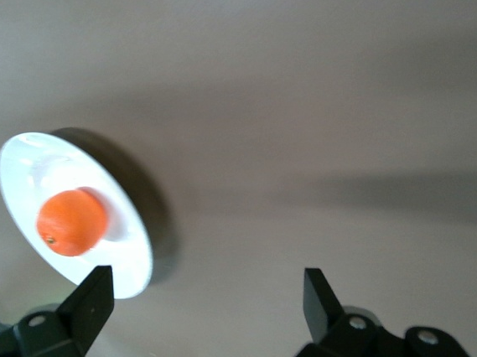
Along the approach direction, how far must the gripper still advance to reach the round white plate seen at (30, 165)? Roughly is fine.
217 mm

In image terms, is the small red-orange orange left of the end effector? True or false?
true

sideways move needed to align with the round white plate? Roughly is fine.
left: 222 mm

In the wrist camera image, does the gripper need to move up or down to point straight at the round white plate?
up

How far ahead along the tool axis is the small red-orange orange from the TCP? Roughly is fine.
170 mm

